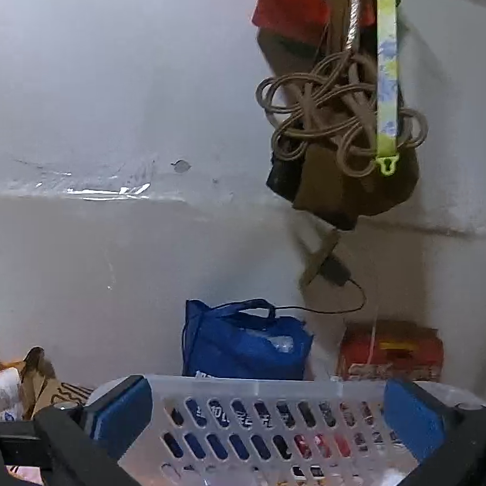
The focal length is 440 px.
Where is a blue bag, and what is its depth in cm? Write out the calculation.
Location: (244, 342)
Opposite edges: (182, 335), (312, 342)
Size in the image = √((312 - 182)² + (342 - 335)²) = 130 px
Physical size ≈ 27.0 cm
Distance from the camera = focal length · physical size / size in the image = 440 · 27.0 / 130 = 91.4 cm
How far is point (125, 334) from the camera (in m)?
0.94
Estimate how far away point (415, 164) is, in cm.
76.9
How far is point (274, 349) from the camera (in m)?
0.84
